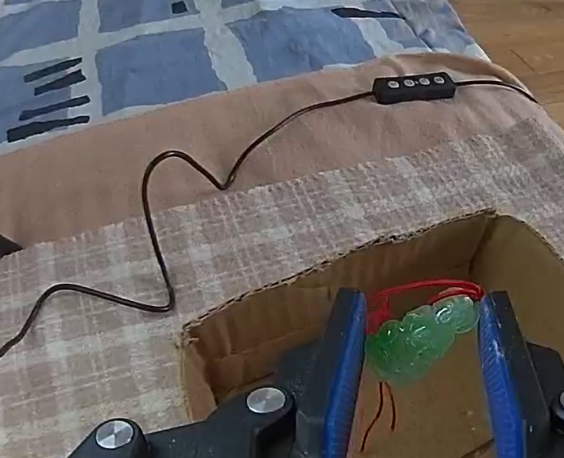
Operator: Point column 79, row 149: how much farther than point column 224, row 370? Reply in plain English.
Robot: The difference in camera distance, point column 79, row 149 minus point column 224, row 370, is 0.122 m.
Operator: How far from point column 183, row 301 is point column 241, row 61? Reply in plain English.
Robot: The estimated distance from point column 183, row 301 to point column 241, row 61 is 0.256 m.
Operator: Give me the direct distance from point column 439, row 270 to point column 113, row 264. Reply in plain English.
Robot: Straight-line distance, point column 439, row 270 to point column 113, row 264: 0.186 m.
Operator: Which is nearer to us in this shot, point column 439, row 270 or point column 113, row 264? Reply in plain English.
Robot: Between point column 113, row 264 and point column 439, row 270, the nearer to the camera turns out to be point column 439, row 270.
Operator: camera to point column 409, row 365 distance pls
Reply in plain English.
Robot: In camera coordinates, point column 409, row 365 has a depth of 0.114 m.
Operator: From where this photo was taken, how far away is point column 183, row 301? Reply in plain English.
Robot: The photo places point column 183, row 301 at a depth of 0.275 m.
